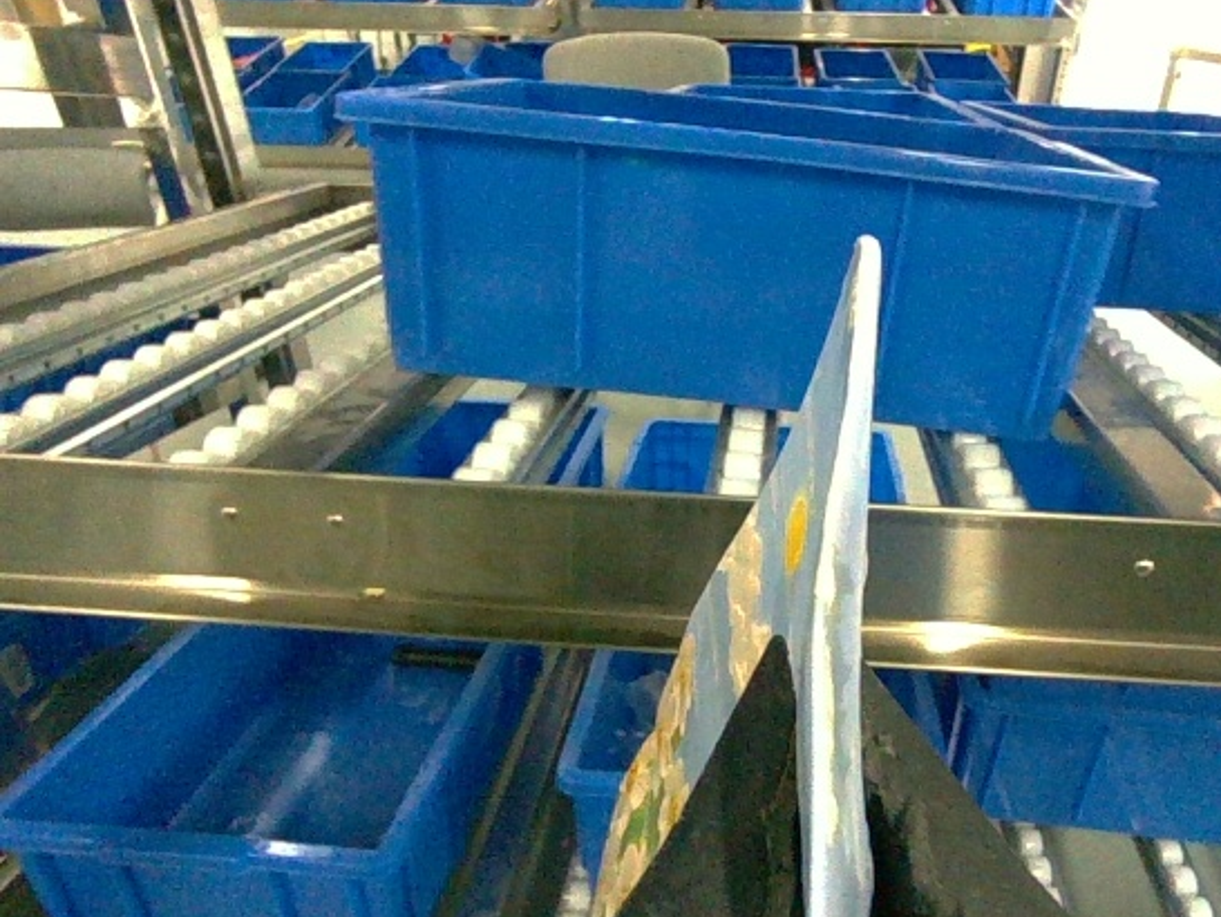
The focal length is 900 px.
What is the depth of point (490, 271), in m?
0.55
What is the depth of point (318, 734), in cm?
105.8
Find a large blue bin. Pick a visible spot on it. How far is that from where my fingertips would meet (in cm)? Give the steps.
Where the fingertips would meet: at (811, 663), depth ≈ 10.1 cm
Large blue bin: at (980, 211), depth ≈ 51.1 cm
Ahead = object depth - fingertip depth = 51.1 - 10.1 = 41.0 cm
Right of the fingertips ≈ 13.3 cm
Down from the fingertips ≈ -16.5 cm
Straight-line distance = √(ahead² + right² + down²) = √(41.0² + 13.3² + (-16.5)²) = 46.2 cm
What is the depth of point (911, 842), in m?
0.07
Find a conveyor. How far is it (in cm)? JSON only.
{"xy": [247, 278], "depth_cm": 100.8}
